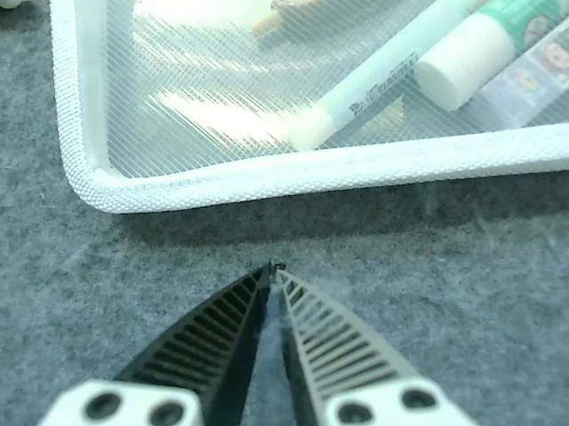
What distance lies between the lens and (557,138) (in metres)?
0.106

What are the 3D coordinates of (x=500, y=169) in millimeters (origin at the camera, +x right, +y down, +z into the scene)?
(58, -12, 108)

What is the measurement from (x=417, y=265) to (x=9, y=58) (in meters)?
0.162

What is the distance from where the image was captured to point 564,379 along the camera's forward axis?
10.7 cm

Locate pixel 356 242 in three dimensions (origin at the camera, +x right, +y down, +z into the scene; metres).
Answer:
(0.022, 0.009, 0.122)

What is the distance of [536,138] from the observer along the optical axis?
10.6 cm

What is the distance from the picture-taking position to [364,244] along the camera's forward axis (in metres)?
0.121

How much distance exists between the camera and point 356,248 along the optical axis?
0.121m

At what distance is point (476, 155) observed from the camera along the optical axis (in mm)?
108

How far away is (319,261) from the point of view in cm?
12.3

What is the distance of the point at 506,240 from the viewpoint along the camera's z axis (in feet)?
0.376

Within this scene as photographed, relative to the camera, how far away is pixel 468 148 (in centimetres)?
10.8

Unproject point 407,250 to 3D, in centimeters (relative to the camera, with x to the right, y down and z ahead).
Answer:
(3.7, 1.1, 11.9)
